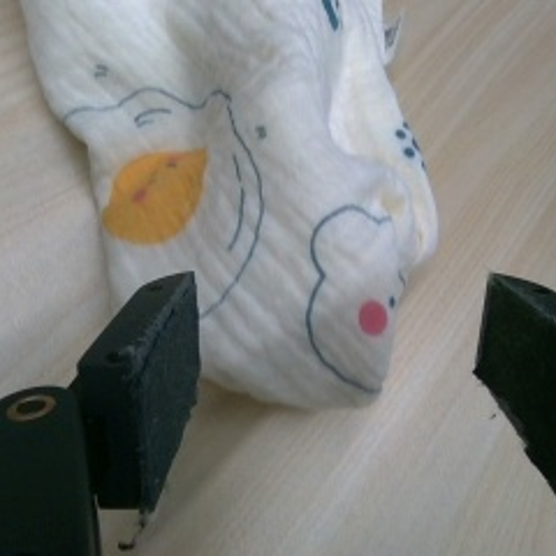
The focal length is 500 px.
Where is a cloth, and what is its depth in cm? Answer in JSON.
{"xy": [225, 103], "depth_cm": 13.0}
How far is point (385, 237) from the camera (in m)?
0.126
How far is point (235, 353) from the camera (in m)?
0.123
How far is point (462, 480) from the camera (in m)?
0.161
